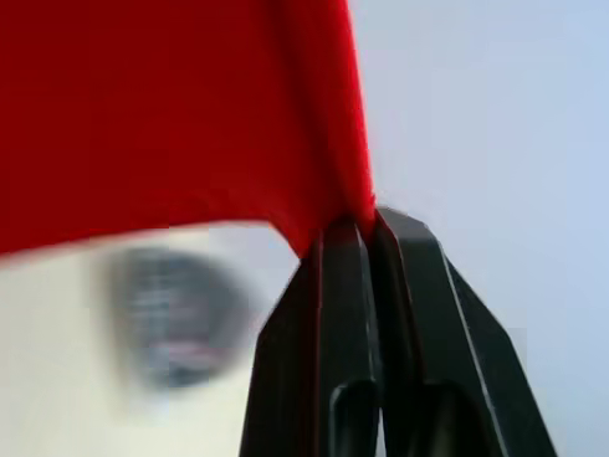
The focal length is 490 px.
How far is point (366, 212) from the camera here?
75mm

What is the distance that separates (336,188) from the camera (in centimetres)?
8.0

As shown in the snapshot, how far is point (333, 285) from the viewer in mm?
67

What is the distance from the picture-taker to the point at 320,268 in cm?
7.1

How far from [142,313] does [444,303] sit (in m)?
0.387

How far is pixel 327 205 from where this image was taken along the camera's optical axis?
83 millimetres

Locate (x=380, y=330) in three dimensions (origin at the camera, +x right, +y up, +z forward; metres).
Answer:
(0.011, -0.015, 0.071)

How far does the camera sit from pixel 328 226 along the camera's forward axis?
80mm

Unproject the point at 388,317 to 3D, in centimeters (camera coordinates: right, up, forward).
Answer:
(1.2, -1.2, 6.8)

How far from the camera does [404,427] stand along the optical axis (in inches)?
2.47

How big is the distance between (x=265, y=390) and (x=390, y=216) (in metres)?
0.034

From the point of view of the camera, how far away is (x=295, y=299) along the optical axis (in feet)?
0.228

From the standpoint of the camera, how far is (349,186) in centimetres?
7.8

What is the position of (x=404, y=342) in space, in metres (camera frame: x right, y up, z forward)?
(0.013, -0.014, 0.062)
